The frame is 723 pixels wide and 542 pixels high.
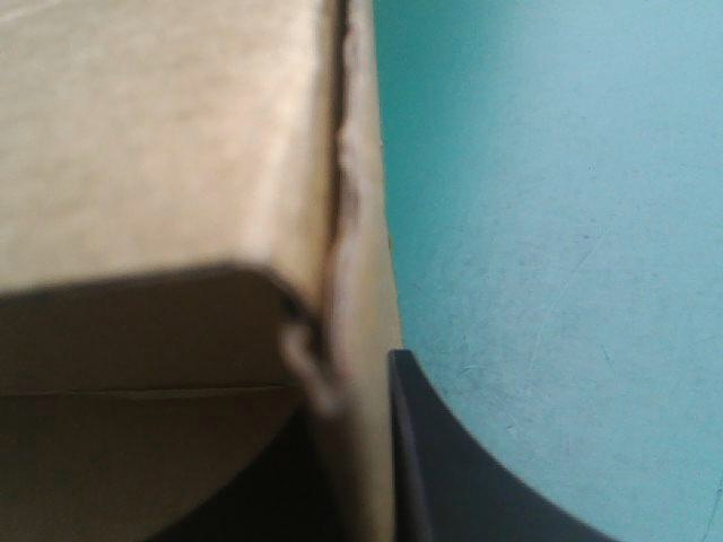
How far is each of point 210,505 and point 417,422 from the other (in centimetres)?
3.4

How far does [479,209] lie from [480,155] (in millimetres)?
34

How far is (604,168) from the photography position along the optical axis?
265 millimetres

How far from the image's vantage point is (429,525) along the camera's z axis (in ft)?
0.203

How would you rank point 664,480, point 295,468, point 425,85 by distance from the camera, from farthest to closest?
point 425,85
point 664,480
point 295,468

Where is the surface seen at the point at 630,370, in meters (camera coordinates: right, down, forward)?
(0.102, 0.048, 0.213)

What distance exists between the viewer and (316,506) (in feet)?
0.217

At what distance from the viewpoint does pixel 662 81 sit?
0.288 metres

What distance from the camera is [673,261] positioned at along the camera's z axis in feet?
0.768

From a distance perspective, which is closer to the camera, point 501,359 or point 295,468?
point 295,468

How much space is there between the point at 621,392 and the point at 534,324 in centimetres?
3.9

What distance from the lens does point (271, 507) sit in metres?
0.066

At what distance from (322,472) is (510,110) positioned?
0.257 m

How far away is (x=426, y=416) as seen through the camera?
3.57 inches

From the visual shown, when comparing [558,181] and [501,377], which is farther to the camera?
[558,181]

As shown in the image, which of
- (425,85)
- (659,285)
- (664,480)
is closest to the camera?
(664,480)

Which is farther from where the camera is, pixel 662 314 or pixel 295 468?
pixel 662 314

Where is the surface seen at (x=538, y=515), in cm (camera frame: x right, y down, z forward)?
(2.0, 3.1, 6.4)

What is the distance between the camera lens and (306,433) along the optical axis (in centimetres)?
8.6

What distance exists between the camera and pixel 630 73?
0.966 ft

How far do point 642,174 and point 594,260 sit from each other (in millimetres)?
53

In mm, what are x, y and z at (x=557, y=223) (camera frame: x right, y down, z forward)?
(89, -10, 254)

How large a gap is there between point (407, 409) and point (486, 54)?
0.276 m
